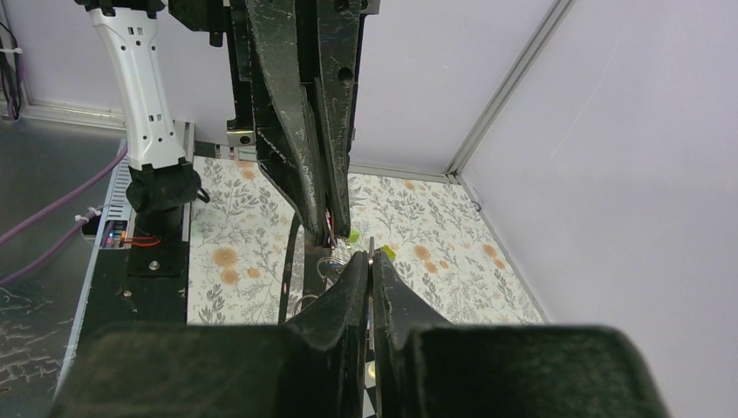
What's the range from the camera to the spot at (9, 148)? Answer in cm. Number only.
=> 63.2
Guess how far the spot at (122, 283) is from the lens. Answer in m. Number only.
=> 0.539
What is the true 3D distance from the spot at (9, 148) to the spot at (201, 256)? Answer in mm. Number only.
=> 372
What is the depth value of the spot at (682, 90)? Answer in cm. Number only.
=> 62.9
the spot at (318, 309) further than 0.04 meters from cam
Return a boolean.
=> true
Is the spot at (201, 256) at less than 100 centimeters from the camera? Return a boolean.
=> true
